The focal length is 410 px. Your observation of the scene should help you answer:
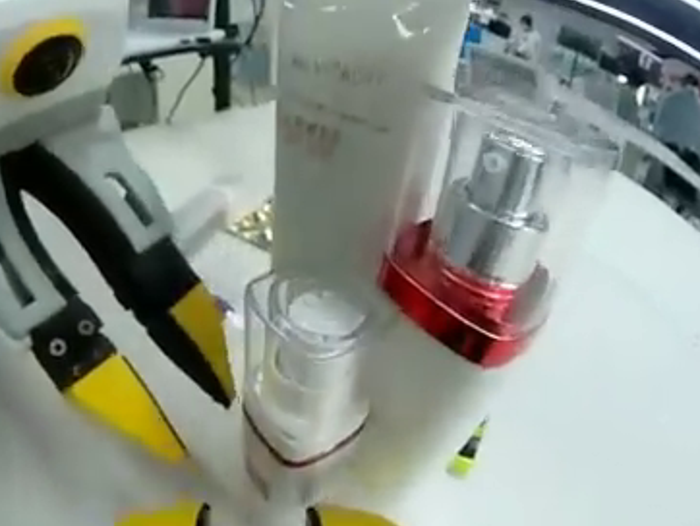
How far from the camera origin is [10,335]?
9.2 cm

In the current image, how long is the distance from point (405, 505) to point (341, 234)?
0.131 m

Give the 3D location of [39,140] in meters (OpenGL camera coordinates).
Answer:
(-0.105, 0.049, -0.110)

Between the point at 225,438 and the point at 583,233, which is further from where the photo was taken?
the point at 583,233

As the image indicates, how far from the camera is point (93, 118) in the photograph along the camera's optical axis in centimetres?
12.8

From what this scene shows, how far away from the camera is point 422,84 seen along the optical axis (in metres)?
0.085

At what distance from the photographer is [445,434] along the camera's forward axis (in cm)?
9.7

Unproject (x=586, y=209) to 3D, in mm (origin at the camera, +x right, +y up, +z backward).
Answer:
(348, 88, -524)

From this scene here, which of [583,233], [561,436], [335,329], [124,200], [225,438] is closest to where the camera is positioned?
[335,329]

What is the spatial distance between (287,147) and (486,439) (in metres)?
0.179

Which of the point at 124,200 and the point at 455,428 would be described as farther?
the point at 124,200

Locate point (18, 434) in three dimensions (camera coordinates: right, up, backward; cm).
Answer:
(-16.8, -8.4, -14.6)

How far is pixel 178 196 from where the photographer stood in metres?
0.364

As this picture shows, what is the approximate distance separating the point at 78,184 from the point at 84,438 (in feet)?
0.412

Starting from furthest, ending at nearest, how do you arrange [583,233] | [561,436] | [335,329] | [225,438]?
[583,233] → [561,436] → [225,438] → [335,329]

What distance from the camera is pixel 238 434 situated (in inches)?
7.11

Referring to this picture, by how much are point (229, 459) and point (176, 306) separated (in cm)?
8.1

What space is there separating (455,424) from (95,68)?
14.5cm

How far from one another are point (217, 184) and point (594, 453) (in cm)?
39.3

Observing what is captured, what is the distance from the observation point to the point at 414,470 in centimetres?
10.9

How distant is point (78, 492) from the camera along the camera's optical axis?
13.3 centimetres

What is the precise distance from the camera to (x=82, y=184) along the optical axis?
0.125 metres

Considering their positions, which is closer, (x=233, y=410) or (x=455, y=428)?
(x=455, y=428)
